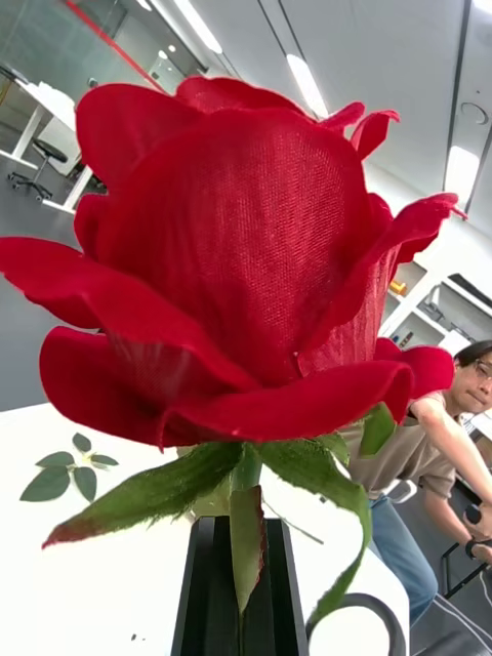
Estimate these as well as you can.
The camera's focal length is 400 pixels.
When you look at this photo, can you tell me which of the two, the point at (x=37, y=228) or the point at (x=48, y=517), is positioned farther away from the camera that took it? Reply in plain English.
That's the point at (x=37, y=228).
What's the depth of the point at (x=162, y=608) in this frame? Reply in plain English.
It's about 501 millimeters away.
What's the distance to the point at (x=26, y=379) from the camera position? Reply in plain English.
The camera is 1876 millimeters from the point at (x=26, y=379).
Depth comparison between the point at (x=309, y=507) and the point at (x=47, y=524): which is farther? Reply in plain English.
The more distant is the point at (x=309, y=507).
